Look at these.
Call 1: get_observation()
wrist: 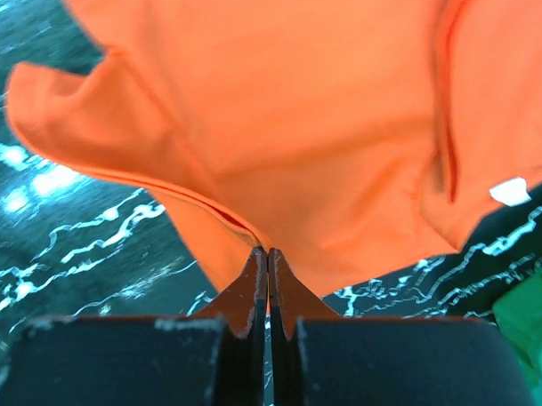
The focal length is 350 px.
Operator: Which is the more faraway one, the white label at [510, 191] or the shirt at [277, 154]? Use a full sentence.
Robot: Between the white label at [510, 191] and the shirt at [277, 154], the object deeper in the scene is the white label.
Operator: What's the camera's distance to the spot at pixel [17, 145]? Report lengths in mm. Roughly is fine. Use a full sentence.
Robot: The estimated depth of the spot at pixel [17, 145] from the camera is 184 millimetres.
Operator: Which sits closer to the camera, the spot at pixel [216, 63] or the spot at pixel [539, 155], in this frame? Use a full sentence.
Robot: Looking at the spot at pixel [216, 63] and the spot at pixel [539, 155], the camera sits closer to the spot at pixel [216, 63].
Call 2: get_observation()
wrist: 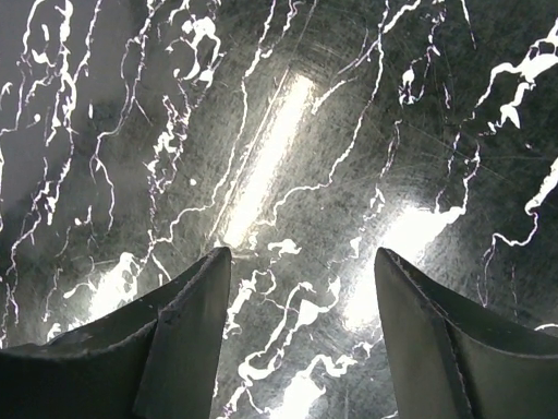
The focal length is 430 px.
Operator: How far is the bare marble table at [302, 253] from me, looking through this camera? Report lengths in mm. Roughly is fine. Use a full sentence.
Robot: The estimated depth of the bare marble table at [302, 253] from the camera is 286 millimetres.
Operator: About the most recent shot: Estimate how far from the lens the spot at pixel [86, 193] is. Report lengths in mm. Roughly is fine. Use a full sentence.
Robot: In camera coordinates, the spot at pixel [86, 193] has a depth of 356 millimetres.
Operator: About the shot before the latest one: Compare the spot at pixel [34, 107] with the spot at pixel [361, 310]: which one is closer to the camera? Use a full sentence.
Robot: In the depth comparison of the spot at pixel [34, 107] and the spot at pixel [361, 310], the closer one is the spot at pixel [34, 107].
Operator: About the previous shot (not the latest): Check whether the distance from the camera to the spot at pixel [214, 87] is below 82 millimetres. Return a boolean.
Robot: false
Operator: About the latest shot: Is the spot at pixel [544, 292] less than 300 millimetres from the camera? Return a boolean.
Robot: true
